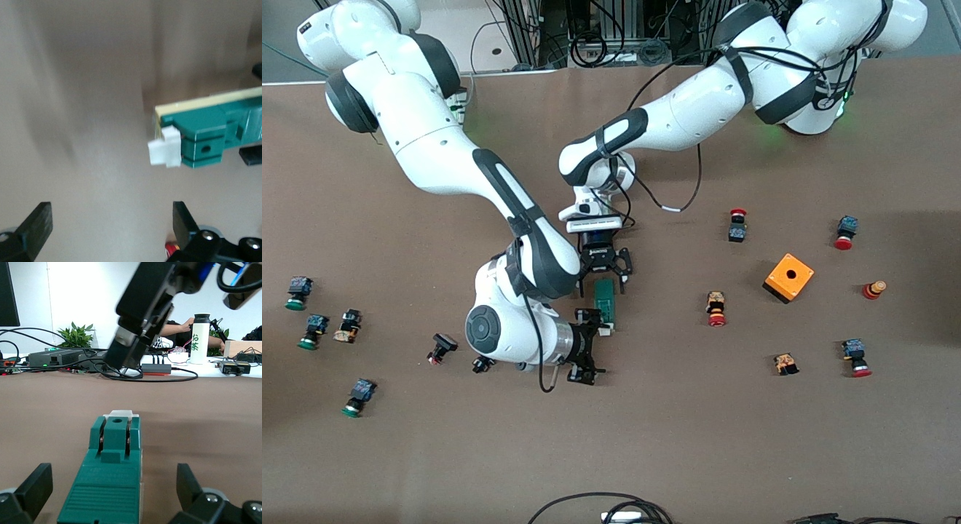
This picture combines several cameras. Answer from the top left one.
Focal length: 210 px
Q1. How far ahead of the fingertips, along the gripper's axis, is the switch at (223, 128)?
A1. 8 mm

Q2. Must the end effector translate rightward to align with the switch at (223, 128)?
A2. yes

